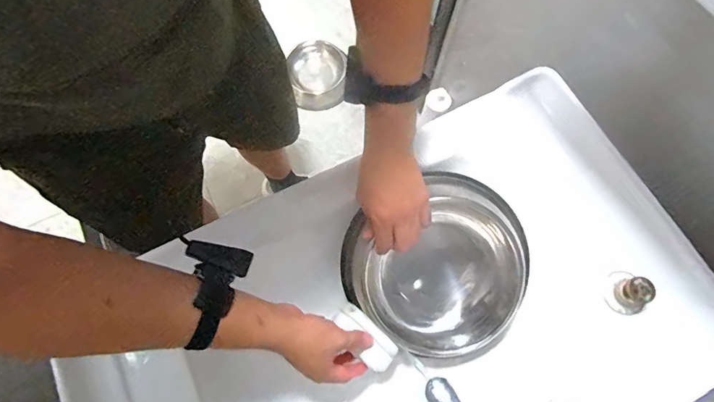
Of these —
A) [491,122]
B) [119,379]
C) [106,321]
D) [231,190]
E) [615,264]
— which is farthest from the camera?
[231,190]

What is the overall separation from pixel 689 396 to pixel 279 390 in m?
0.53

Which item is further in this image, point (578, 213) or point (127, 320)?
point (578, 213)

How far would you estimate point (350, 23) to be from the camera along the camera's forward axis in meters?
1.57

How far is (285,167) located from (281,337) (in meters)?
0.78

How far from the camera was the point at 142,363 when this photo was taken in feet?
1.78

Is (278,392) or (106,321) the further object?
(278,392)

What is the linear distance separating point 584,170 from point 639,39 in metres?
0.21

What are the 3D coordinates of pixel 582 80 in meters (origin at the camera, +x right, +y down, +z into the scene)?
(0.426, -0.228, 0.782)

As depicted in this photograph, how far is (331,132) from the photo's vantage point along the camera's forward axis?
1438 mm

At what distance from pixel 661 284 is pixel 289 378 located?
0.53 metres

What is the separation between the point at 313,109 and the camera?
1.45 m

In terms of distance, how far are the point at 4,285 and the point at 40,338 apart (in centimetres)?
4.6

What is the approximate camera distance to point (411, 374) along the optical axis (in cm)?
64.4

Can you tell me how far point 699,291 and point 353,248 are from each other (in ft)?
1.50

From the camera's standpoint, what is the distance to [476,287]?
1.955 ft

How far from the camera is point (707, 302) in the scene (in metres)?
0.54

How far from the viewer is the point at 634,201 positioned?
59.9 cm

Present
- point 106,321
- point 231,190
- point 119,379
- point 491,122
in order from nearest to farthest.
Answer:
point 106,321, point 119,379, point 491,122, point 231,190

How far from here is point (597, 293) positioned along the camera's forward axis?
599 millimetres

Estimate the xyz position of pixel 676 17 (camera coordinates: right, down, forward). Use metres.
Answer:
(0.417, -0.239, 0.537)

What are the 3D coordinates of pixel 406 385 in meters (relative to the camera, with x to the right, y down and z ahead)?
(0.074, 0.275, 0.640)

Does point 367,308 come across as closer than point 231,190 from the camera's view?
Yes
